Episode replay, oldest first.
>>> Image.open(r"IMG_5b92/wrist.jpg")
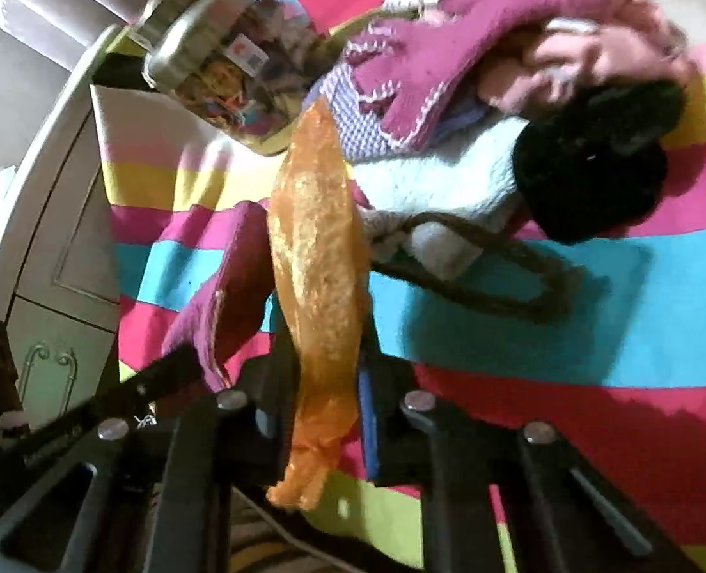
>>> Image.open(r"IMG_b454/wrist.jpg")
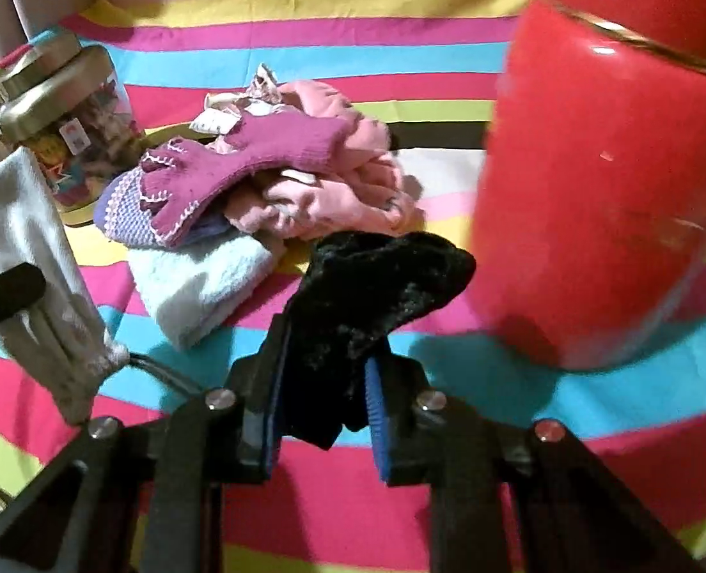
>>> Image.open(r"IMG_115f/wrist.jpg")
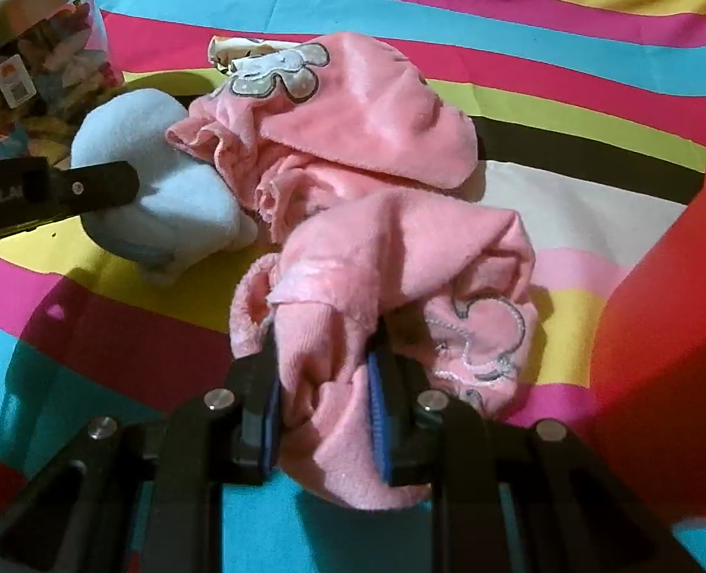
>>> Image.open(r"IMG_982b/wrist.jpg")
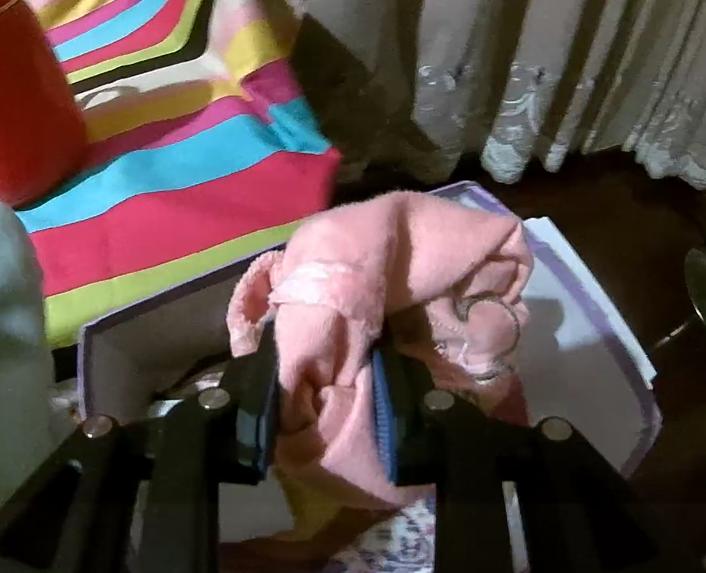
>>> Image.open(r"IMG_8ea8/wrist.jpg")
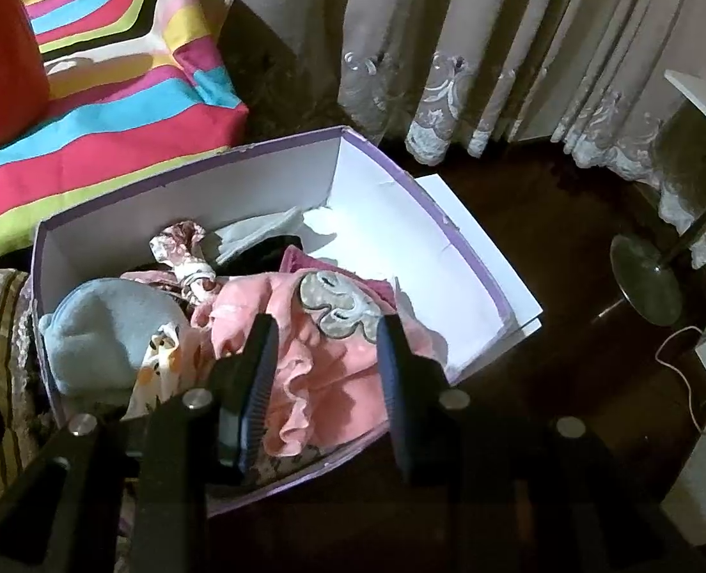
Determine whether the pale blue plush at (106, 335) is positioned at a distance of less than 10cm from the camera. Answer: no
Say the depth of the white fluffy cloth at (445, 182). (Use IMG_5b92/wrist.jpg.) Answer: approximately 19.0cm
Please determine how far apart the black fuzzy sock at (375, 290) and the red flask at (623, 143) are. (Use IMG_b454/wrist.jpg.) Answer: approximately 9.2cm
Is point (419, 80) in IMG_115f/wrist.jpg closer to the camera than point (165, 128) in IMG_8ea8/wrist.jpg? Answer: yes
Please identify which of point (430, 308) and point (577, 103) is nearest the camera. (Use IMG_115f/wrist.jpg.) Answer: point (430, 308)
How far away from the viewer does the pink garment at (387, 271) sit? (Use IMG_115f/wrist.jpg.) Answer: approximately 11.3cm
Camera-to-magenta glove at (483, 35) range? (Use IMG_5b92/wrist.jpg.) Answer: approximately 13.1cm
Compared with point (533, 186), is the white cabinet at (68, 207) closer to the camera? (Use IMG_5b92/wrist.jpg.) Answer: no
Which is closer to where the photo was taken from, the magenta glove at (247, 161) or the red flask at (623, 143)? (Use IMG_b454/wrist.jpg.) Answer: the red flask
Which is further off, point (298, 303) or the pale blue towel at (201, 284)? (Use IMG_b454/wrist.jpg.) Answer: the pale blue towel at (201, 284)
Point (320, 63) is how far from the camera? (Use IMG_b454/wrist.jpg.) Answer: approximately 44.0cm
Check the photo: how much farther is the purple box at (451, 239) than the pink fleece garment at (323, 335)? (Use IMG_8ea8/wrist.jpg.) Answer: approximately 6.5cm
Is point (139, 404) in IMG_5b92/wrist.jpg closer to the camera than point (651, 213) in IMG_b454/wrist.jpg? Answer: no
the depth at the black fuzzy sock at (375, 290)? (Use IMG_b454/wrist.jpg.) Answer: approximately 11.1cm
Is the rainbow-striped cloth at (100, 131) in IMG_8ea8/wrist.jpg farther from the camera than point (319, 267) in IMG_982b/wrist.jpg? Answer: yes
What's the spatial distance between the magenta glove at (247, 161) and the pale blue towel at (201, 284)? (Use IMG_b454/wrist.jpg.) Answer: approximately 8.3cm
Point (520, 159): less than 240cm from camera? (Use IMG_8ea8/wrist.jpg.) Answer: yes
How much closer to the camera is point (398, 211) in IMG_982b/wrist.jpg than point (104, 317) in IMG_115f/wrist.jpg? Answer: 5.6cm
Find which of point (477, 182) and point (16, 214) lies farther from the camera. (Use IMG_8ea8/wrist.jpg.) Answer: point (477, 182)
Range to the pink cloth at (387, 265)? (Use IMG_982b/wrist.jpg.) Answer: approximately 10.9cm
